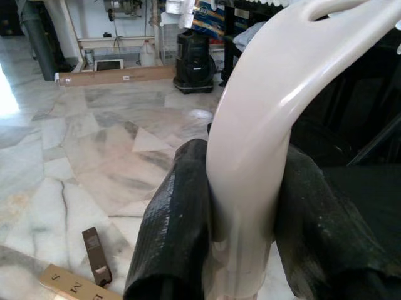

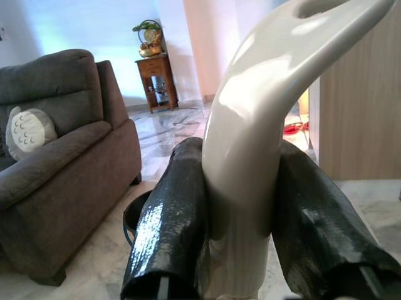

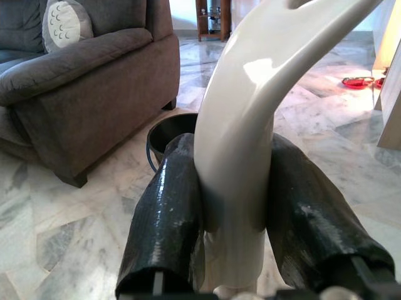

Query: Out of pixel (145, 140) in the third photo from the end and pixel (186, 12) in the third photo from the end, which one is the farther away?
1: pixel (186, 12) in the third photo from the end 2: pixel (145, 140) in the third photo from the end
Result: 1
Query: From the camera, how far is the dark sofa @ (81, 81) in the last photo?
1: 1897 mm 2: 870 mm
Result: 2
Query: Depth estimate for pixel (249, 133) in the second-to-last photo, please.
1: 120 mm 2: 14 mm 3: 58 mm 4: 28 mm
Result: 3
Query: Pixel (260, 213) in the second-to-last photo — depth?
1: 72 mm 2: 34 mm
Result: 1
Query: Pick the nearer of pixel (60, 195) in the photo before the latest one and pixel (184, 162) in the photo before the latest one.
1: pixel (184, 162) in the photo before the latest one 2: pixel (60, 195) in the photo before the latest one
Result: 1
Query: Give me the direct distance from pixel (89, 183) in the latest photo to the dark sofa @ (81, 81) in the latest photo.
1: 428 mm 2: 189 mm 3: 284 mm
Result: 1
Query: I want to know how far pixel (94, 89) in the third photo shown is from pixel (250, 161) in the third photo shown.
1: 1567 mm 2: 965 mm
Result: 2
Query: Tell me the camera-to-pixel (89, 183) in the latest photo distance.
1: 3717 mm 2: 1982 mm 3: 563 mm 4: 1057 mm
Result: 4
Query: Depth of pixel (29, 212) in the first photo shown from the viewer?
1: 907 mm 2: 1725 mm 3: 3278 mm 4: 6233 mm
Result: 1
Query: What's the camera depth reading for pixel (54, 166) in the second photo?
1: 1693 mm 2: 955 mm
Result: 2
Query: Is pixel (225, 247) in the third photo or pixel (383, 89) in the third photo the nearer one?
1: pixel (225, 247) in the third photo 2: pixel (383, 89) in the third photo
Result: 1
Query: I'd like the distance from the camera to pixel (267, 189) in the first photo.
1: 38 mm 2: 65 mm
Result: 2
